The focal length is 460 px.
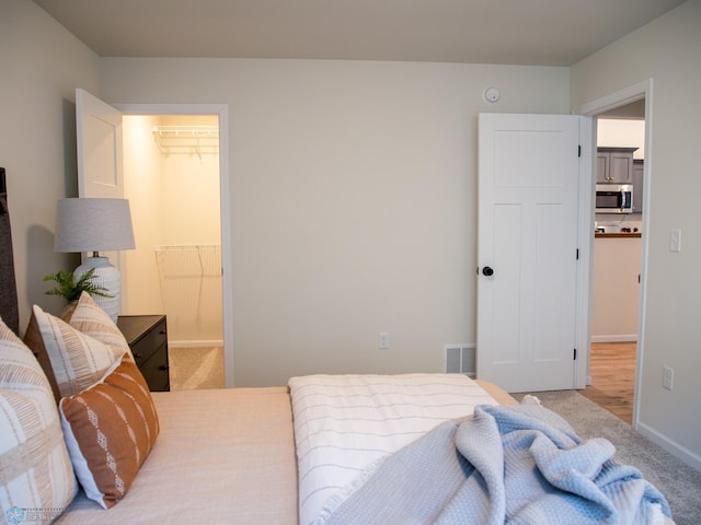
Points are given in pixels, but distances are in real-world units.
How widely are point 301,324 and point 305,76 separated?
184 cm

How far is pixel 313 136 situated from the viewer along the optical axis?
3.41 metres

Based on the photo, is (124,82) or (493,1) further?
(124,82)

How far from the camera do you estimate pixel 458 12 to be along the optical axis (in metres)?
2.62

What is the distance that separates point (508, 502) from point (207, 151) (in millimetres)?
4661

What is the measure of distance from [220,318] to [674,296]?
4042 mm

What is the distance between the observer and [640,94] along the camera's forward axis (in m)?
2.87

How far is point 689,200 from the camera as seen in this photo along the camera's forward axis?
250cm

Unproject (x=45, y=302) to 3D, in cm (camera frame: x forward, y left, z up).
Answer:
(255, 169, -22)

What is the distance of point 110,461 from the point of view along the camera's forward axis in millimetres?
1215

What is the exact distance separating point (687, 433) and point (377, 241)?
221 centimetres

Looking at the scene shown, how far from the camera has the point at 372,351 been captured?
3.54 metres

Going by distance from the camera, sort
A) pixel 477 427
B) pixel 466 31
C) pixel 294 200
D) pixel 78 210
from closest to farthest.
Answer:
1. pixel 477 427
2. pixel 78 210
3. pixel 466 31
4. pixel 294 200

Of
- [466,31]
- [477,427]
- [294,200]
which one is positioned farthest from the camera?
[294,200]

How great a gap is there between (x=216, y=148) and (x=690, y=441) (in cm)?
464

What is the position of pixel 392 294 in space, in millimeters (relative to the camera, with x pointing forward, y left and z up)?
(3539, -325, -249)

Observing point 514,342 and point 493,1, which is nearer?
point 493,1

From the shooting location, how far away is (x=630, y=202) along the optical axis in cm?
623

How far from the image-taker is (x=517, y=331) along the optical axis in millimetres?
3492

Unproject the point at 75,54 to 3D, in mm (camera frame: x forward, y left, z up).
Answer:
(2932, 1759, 1332)

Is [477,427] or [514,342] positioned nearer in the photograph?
[477,427]

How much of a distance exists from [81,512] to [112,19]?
2.66 metres

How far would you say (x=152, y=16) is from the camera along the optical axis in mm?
2650
